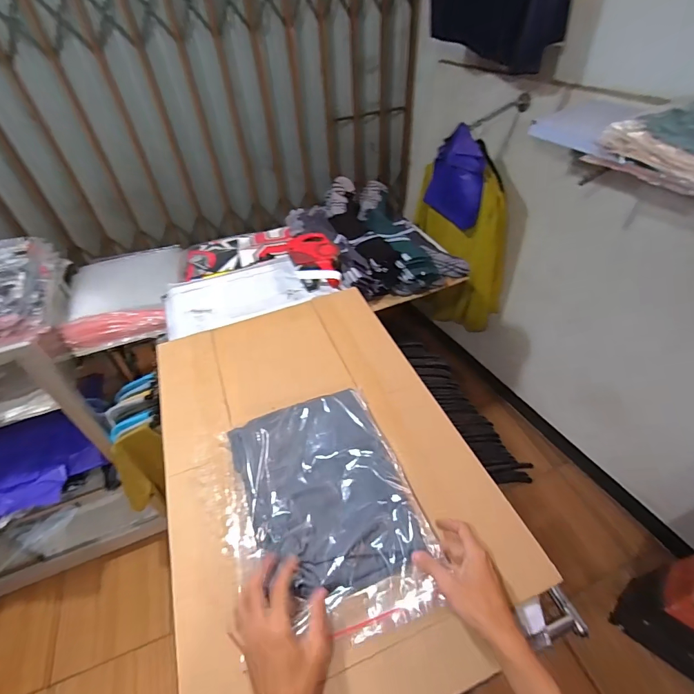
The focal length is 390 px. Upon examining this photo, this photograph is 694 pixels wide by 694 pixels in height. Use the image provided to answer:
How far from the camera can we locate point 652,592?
122.8 centimetres

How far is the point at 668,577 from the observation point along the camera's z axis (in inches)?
46.77

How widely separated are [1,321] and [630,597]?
1.92m

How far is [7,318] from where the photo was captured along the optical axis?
2.753ft

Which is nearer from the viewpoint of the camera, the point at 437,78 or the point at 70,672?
the point at 70,672

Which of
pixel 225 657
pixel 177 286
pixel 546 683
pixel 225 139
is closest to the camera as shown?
pixel 546 683

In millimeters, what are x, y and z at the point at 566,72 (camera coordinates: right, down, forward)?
(758, -946, 1357)

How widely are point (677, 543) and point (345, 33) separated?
2407 mm

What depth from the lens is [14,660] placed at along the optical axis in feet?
4.28

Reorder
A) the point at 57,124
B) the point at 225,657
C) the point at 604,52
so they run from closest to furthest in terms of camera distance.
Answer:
the point at 225,657 → the point at 604,52 → the point at 57,124

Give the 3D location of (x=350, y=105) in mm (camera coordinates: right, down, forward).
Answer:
(15, -1200, 1957)

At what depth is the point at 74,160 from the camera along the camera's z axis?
174.5 centimetres

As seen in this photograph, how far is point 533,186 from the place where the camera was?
1.51m

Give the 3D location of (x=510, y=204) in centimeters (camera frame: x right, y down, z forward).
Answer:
(67.6, -59.0, 163.0)

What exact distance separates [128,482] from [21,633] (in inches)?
30.47

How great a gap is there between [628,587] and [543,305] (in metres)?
1.03

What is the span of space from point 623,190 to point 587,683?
59.96 inches

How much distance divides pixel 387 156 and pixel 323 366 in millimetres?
1813

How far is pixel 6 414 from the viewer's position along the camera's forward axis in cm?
97.9

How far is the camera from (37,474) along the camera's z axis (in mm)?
1126

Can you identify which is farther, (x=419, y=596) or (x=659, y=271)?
(x=659, y=271)

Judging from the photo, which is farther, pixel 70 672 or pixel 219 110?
pixel 219 110

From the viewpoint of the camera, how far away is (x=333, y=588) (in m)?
0.53
